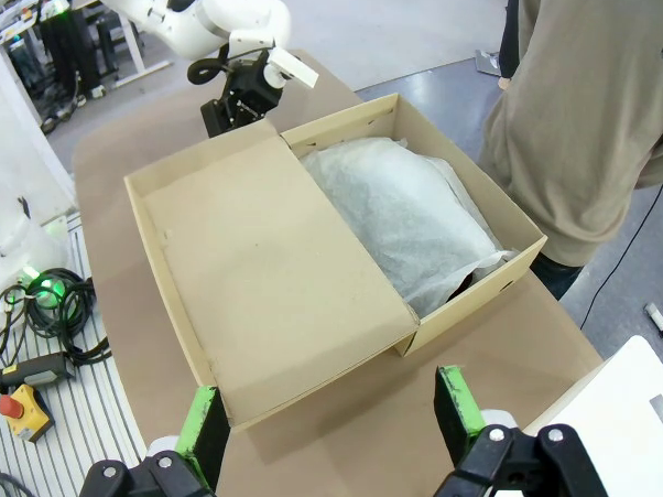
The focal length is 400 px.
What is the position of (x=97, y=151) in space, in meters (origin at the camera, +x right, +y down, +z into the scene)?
(-0.549, -0.231, 0.818)

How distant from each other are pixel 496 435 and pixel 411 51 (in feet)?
7.997

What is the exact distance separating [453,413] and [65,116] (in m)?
2.792

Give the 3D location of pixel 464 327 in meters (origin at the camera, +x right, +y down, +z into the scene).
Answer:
(0.167, 0.099, 0.479)

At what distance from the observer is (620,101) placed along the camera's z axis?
343mm

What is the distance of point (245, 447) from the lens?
44.2 centimetres

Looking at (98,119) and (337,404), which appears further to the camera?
(98,119)

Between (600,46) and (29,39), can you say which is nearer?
(600,46)

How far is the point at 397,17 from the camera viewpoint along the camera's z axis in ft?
7.919

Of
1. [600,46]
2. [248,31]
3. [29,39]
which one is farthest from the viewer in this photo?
[29,39]

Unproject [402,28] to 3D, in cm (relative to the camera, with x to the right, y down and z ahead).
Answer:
(46.4, -142.9, 231.7)

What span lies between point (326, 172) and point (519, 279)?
0.987 ft

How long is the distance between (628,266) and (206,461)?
172.4 centimetres

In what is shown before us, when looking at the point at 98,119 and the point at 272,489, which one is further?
the point at 98,119

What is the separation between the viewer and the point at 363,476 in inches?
16.02

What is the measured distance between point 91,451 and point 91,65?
7.951 feet

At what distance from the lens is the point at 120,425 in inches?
20.61

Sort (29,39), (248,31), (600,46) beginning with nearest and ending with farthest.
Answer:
(600,46), (248,31), (29,39)

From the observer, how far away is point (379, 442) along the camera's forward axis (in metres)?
0.425

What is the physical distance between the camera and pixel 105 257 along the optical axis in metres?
0.638

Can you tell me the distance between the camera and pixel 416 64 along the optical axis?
2.082 m

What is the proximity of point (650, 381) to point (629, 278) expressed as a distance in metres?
1.322

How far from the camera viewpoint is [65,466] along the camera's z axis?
19.01 inches
